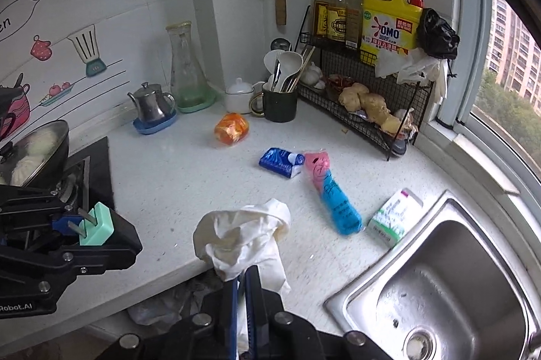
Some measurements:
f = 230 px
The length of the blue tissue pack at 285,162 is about 7.5 cm.
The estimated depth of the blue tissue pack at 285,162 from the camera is 40.9 cm.
